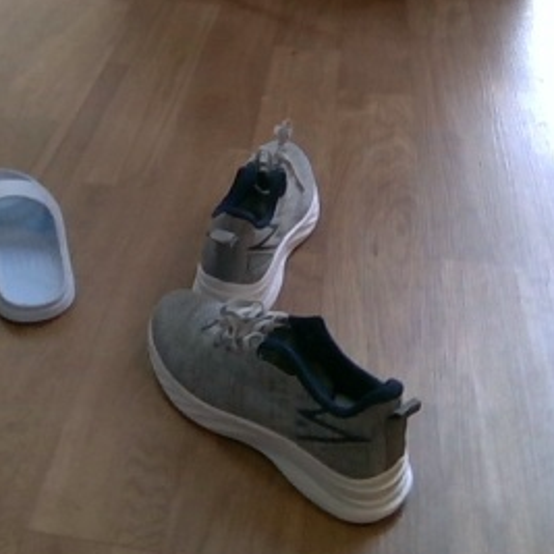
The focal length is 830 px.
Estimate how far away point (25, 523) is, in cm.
62.3
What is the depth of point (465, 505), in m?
0.634
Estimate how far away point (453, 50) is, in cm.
128.6
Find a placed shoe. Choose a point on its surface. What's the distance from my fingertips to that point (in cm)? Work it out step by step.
Where the fingertips would meet: pixel (260, 349), depth ~ 10.0 cm
Placed shoe: pixel (262, 376), depth ~ 63.6 cm
Ahead = object depth - fingertip depth = 63.6 - 10.0 = 53.6 cm
Right of the fingertips ~ 4.4 cm
Down from the fingertips ~ 14.2 cm
Distance = sqrt(ahead**2 + right**2 + down**2) = sqrt(53.6**2 + 4.4**2 + 14.2**2) = 55.6 cm
